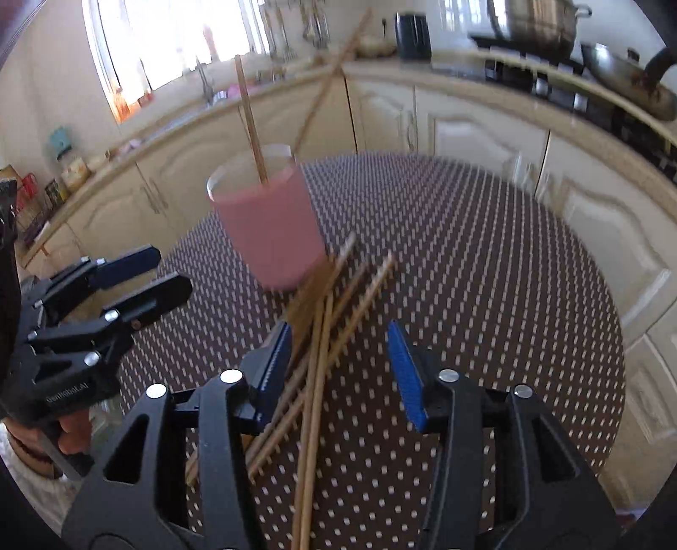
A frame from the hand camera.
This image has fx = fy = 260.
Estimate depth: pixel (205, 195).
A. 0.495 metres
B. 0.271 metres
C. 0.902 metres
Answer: C.
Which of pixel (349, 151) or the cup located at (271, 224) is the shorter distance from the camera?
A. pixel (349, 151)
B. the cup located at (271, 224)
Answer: B.
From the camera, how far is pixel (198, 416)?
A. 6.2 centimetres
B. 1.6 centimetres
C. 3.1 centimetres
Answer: A.
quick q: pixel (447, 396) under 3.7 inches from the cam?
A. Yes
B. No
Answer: A.
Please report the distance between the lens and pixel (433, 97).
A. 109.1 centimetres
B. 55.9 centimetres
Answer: B.
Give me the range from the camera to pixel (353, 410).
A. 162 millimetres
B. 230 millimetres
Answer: A.
